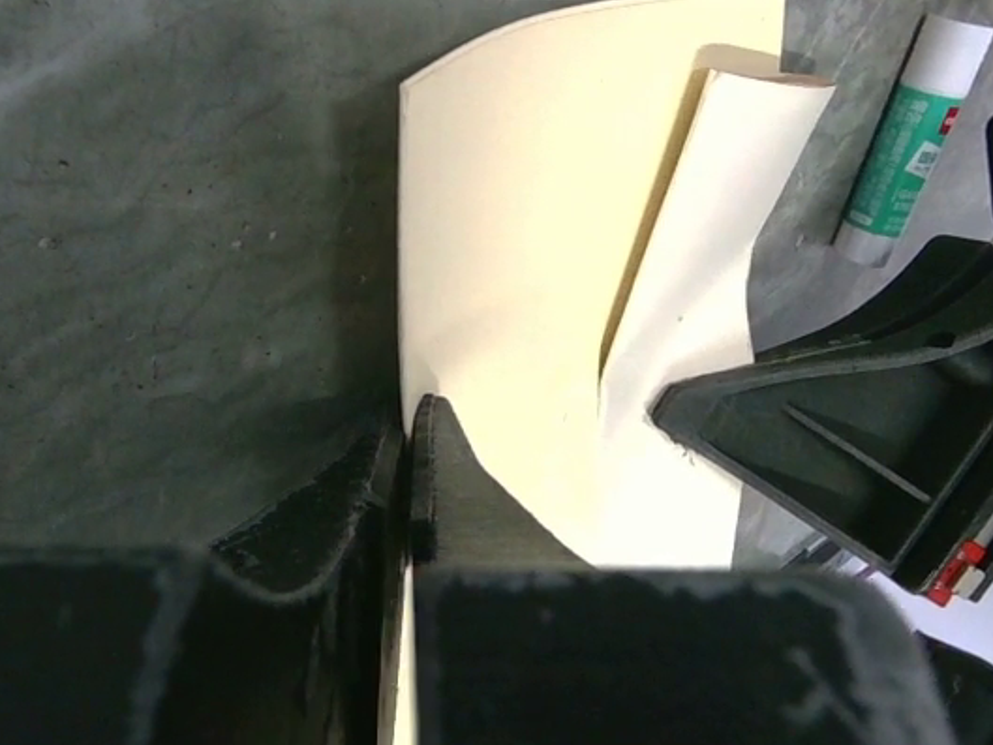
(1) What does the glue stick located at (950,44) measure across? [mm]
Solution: 19
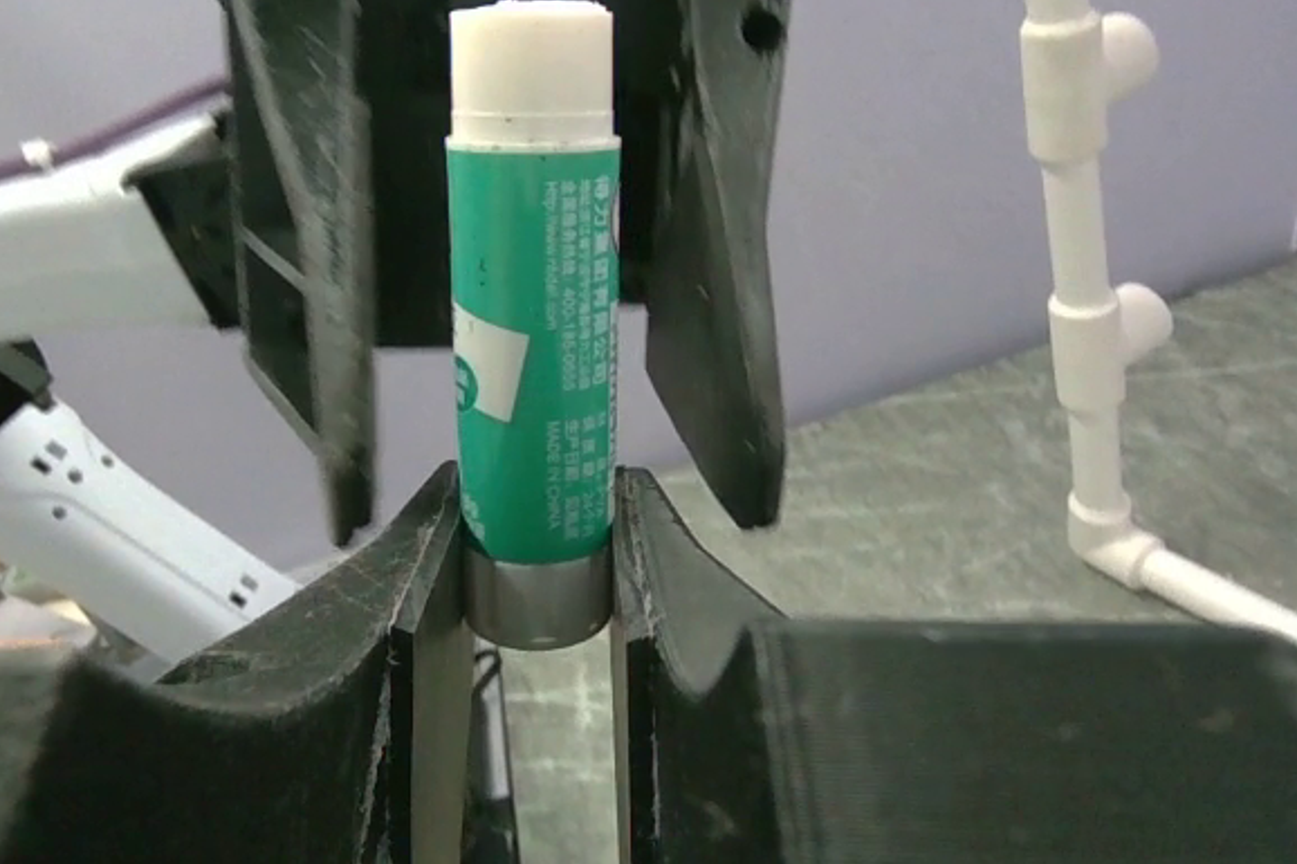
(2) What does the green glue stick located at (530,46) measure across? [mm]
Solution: 18
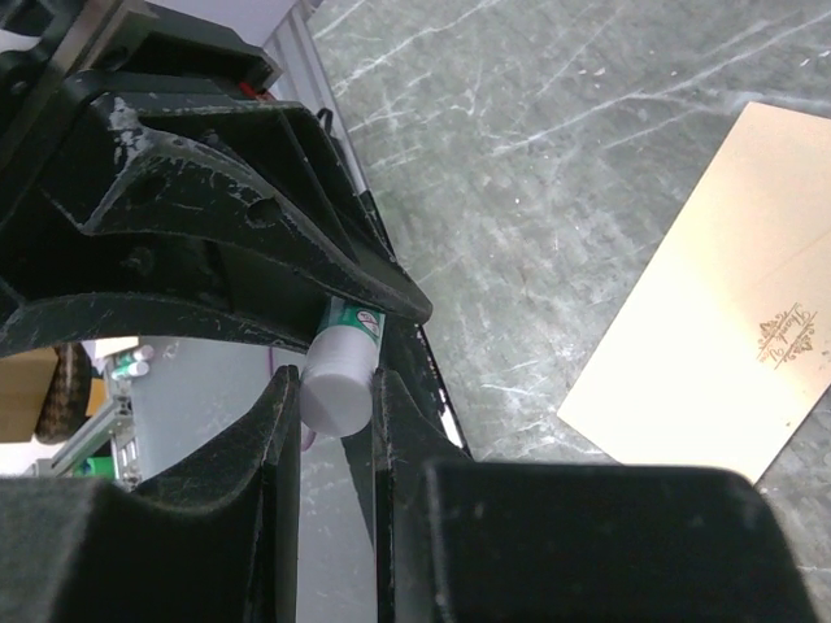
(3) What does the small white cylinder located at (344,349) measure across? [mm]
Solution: 17
